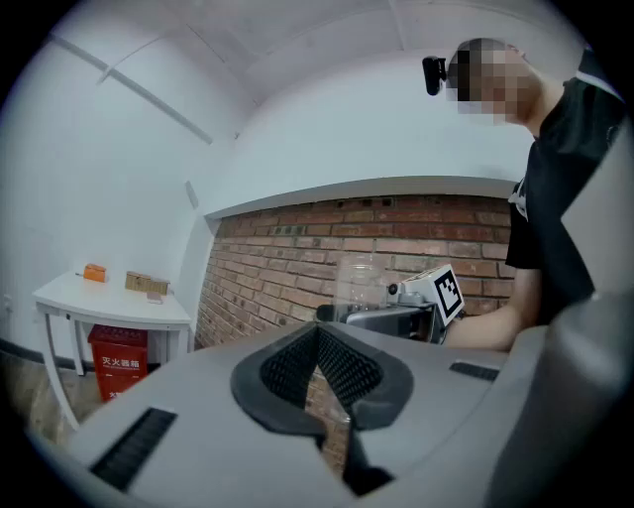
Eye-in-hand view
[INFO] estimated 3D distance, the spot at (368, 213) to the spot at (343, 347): 542 mm
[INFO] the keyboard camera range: not in view
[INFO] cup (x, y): (362, 283)
